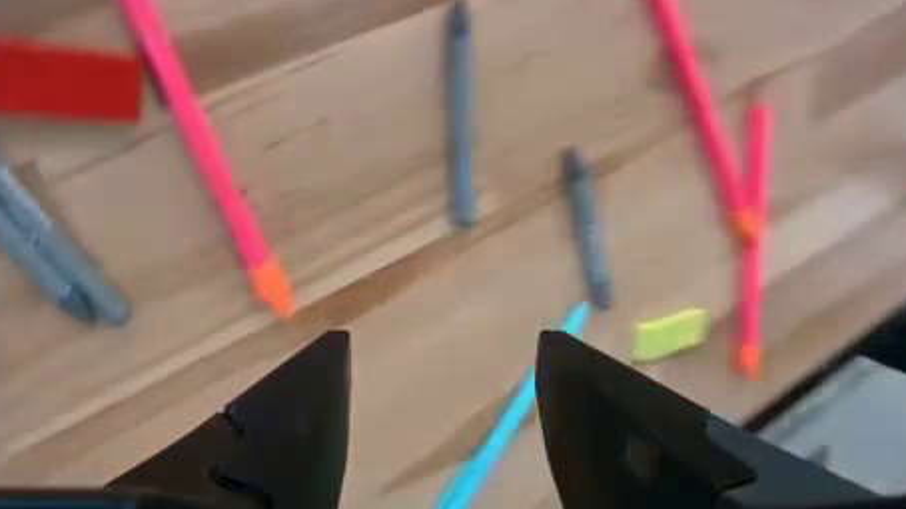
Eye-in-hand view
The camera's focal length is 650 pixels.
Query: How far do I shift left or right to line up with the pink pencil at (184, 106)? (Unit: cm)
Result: left 7.8 cm
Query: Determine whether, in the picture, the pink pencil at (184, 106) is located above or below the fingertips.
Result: above
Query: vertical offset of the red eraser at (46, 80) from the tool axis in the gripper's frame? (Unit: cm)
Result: up 3.8 cm
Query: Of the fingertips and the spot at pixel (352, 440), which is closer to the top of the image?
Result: the fingertips
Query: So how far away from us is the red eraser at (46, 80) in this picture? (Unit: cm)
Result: 18.8 cm
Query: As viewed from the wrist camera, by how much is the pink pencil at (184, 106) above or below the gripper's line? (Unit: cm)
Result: up 2.8 cm
